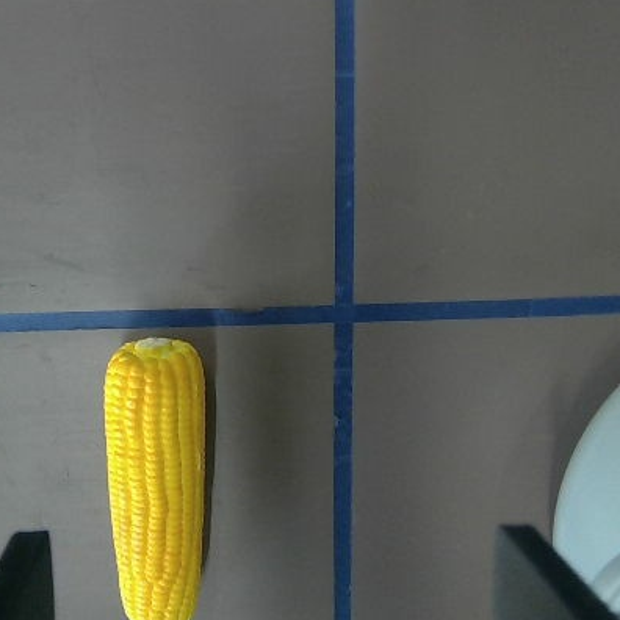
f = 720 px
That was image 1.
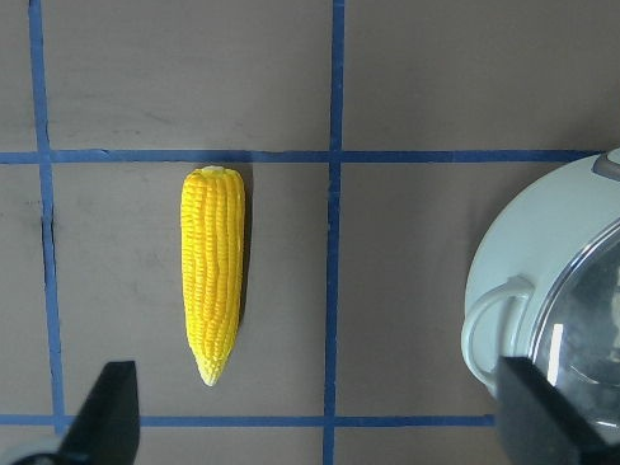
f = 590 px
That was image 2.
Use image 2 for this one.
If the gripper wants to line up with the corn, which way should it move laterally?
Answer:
Left.
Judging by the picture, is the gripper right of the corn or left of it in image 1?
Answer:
Right.
